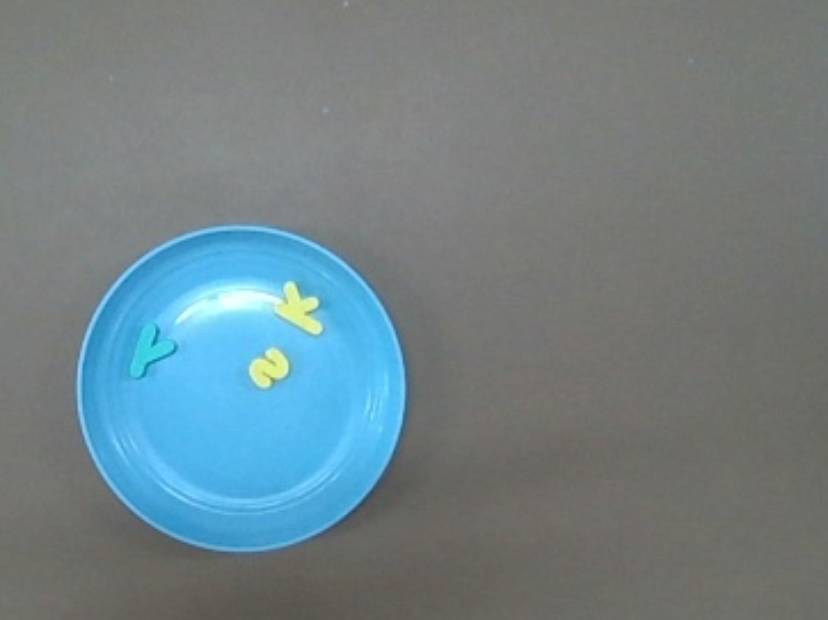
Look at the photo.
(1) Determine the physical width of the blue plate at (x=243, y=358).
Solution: 19.7 cm
